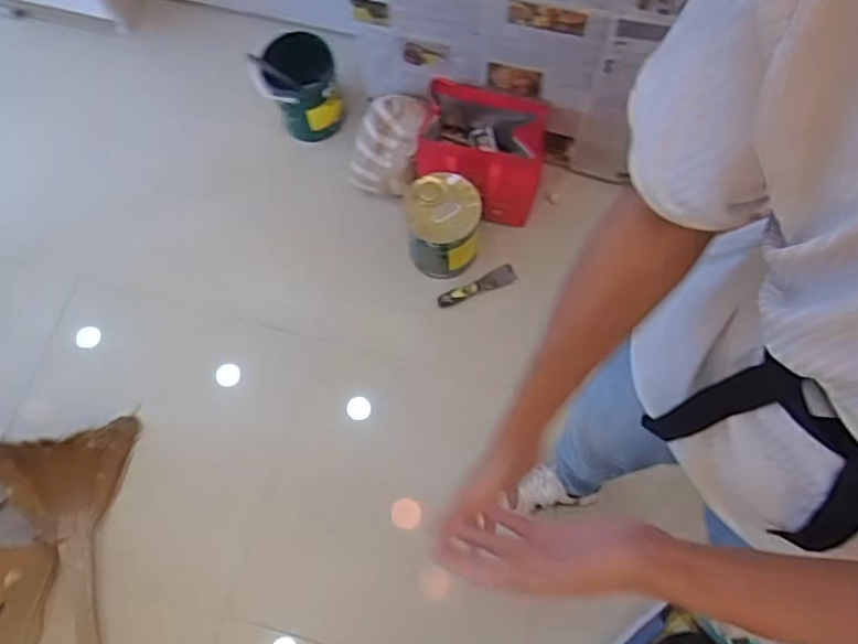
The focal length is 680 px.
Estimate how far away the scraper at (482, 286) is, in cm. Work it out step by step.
Opposite edges: (437, 305), (514, 271)
Physical size ≈ 19.5 cm
Size in pixels = √((514 − 437)² + (305 − 271)²) = 84 px
Distance = focal length × physical size / size in pixels = 680 × 19.5 / 84 = 157.9 cm
